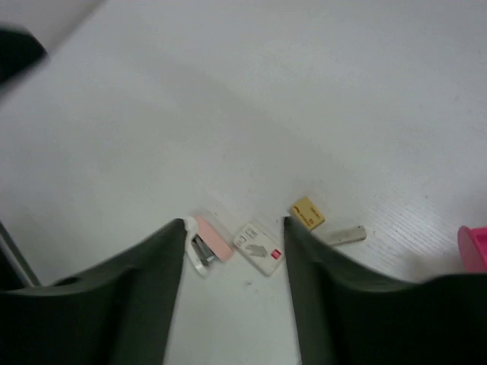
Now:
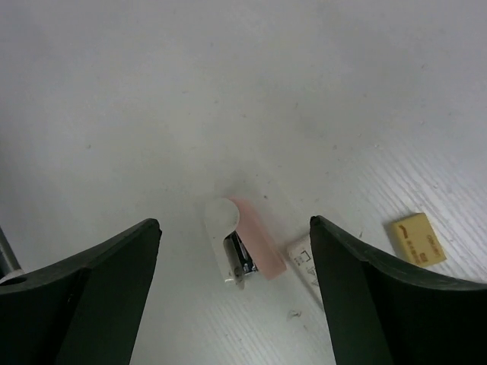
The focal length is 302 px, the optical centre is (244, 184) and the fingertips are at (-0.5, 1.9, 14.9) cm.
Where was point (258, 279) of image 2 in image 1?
[217, 262]
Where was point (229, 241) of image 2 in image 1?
[194, 243]
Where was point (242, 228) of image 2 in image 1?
[202, 233]
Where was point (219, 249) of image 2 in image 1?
[189, 248]
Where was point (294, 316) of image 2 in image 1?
[248, 285]
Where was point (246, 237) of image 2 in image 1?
[206, 238]
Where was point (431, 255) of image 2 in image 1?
[315, 218]
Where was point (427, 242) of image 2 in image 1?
[311, 212]
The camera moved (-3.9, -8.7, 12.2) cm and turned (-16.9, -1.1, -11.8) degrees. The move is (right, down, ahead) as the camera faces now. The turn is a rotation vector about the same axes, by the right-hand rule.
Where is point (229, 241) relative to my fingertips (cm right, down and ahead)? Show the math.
Same point in image 1: (194, 243)
Lens distortion: small
Corrected for the turn = (194, 243) rotated by (16.9, 1.1, 11.8) degrees = (199, 143)
Parallax in y = 143 - 241 = -98 px
Pixels from centre = 143 - 184 = -41 px
Depth = (focal length · move down - pixels from centre · move ahead) / parallax = (302 · (-8.7) - (-41) · 12.2) / (-98) = (-2627.4 - (-500.2)) / (-98) = -2127.2 / (-98) = 21.7 cm
Right of the camera = (x - centre x) · depth / focal length = (229 - 244) · 21.7 / 302 = -1.1 cm
Down from the camera = (y - centre y) · depth / focal length = (241 - 184) · 21.7 / 302 = 4.1 cm
Offset = (right, down, depth) - fingertips = (-1.1, 4.1, 21.7) - (-0.5, 1.9, 14.9) = (-0.6, 2.2, 6.8) cm
Between the fingers? no
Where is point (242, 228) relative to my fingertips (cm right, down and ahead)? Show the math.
Same point in image 1: (202, 233)
Lens distortion: small
Corrected for the turn = (202, 233) rotated by (16.9, 1.1, 11.8) degrees = (208, 135)
Parallax in y = 135 - 228 = -93 px
Pixels from centre = 135 - 184 = -49 px
Depth = (focal length · move down - pixels from centre · move ahead) / parallax = (302 · (-8.7) - (-49) · 12.2) / (-93) = (-2627.4 - (-597.8)) / (-93) = -2029.6 / (-93) = 21.8 cm
Right of the camera = (x - centre x) · depth / focal length = (242 - 244) · 21.8 / 302 = -0.1 cm
Down from the camera = (y - centre y) · depth / focal length = (228 - 184) · 21.8 / 302 = 3.2 cm
Offset = (right, down, depth) - fingertips = (-0.1, 3.2, 21.8) - (-0.5, 1.9, 14.9) = (0.4, 1.3, 6.9) cm
Between the fingers? no
